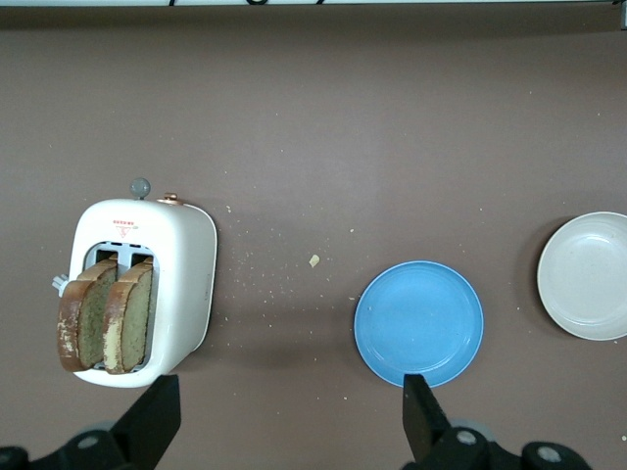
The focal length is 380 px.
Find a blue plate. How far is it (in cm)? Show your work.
Position in the image: (418, 317)
Edges: (355, 323), (482, 323)
Span in the image = 482 - 355 = 127 px
True span ≈ 19.6 cm
Depth = focal length · true span / span in the image = 380 · 19.6 / 127 = 58.6 cm
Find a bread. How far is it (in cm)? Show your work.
Position in the image: (127, 307)
Edges: (121, 373), (130, 269)
Span in the image = √((130 - 121)² + (373 - 269)²) = 104 px
True span ≈ 10.8 cm
Depth = focal length · true span / span in the image = 380 · 10.8 / 104 = 39.5 cm
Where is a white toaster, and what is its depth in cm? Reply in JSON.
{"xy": [170, 230], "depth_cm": 43.9}
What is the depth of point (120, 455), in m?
0.097
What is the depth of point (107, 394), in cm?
60.5
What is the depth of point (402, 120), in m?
0.591
